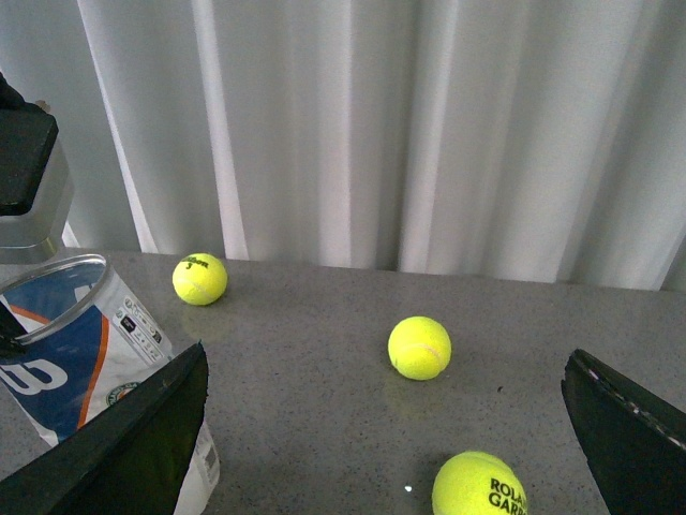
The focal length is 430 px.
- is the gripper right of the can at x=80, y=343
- Yes.
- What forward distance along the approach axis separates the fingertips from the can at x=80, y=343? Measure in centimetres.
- Approx. 8.4 cm.
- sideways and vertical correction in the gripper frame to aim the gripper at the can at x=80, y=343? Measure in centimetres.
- 13.7 cm to the left, 6.9 cm down.
